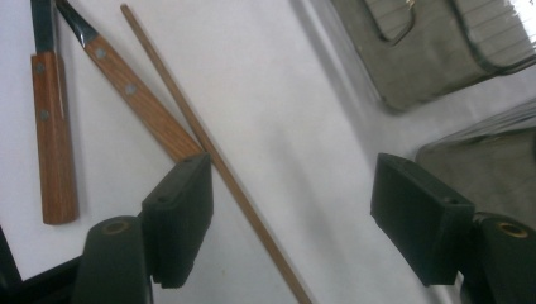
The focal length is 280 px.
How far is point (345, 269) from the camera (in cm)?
16.4
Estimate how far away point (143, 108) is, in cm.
15.7
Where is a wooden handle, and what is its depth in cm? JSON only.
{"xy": [181, 147], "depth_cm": 15.7}
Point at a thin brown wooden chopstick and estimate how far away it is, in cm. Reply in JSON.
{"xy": [278, 257], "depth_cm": 16.3}
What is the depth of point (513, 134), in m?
0.103
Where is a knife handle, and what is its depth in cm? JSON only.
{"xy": [54, 147], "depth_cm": 15.3}
